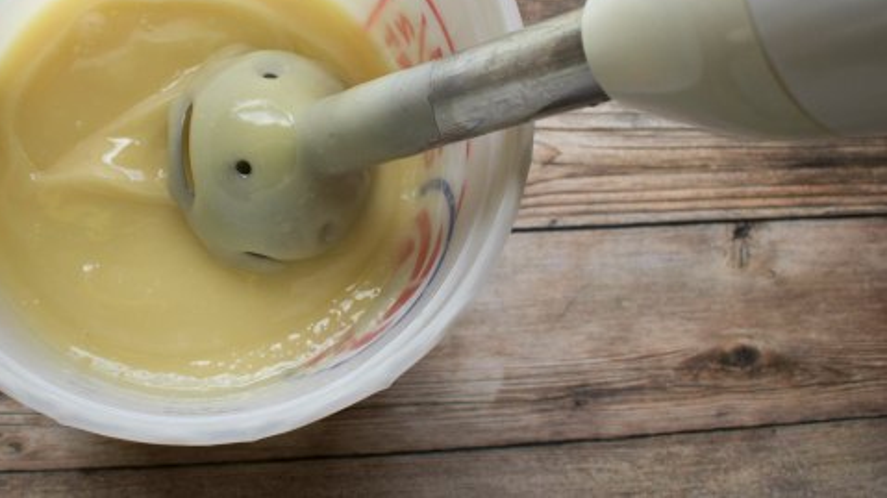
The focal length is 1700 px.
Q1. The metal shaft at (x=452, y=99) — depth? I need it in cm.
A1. approx. 45.5 cm

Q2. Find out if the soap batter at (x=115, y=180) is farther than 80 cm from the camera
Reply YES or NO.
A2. NO

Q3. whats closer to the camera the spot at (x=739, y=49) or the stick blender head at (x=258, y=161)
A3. the spot at (x=739, y=49)

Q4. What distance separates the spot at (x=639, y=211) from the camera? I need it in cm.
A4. approx. 59.8 cm

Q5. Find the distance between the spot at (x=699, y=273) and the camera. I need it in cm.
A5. approx. 59.8 cm

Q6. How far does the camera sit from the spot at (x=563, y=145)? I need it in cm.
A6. approx. 59.8 cm

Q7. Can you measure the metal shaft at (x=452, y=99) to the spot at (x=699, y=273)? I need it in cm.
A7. approx. 18.1 cm

